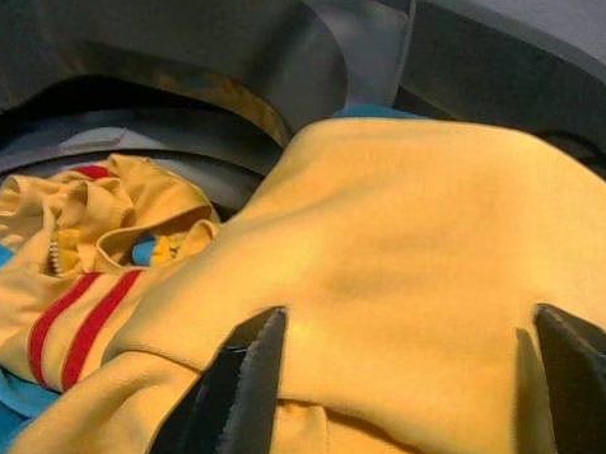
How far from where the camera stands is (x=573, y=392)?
0.087m

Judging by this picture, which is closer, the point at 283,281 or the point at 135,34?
the point at 283,281

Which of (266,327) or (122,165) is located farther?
(122,165)

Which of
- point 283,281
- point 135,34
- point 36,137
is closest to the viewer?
point 283,281

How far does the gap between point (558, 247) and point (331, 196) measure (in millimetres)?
66

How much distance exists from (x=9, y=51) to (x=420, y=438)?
33.5 centimetres

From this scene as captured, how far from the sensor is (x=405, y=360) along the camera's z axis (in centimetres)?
11.6

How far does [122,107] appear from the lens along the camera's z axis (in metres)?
0.398

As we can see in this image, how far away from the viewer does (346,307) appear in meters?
0.127

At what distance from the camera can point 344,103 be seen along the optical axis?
270mm

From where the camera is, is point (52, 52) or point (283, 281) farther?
point (52, 52)

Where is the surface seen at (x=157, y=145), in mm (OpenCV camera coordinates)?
(-106, -59, 387)

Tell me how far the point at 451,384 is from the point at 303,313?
39mm

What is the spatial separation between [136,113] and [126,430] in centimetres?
31.8

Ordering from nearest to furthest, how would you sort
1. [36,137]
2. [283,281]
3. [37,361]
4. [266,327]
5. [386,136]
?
[266,327]
[283,281]
[386,136]
[37,361]
[36,137]

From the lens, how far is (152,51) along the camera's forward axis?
1.054ft

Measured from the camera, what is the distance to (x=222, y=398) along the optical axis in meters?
0.078

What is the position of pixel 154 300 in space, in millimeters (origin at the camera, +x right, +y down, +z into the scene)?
(-39, 19, 137)

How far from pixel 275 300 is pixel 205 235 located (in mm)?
205

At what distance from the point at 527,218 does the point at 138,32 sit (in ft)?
0.867

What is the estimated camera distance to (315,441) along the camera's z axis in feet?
0.348

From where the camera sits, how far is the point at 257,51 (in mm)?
286

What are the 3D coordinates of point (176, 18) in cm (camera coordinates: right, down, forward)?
(-7.0, -11.6, 29.8)
